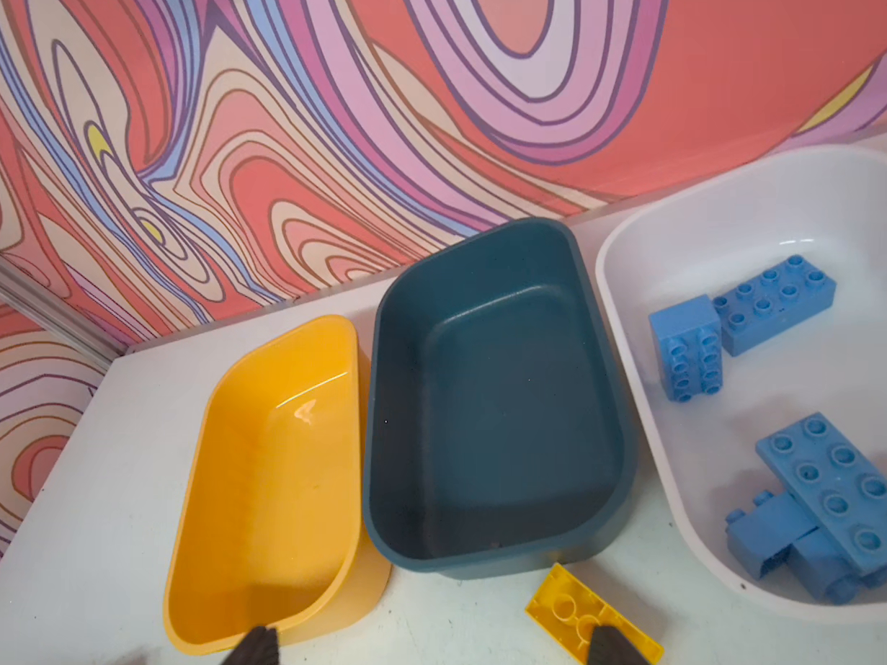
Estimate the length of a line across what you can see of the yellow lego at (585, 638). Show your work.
True size ≈ 3.1 cm
Edge pixels: (572, 656), (611, 607)
Size in the image = √((611 - 572)² + (656 - 607)²) = 63 px
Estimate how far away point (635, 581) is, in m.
0.271
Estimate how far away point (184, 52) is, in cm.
43.0
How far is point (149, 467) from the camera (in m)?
0.561
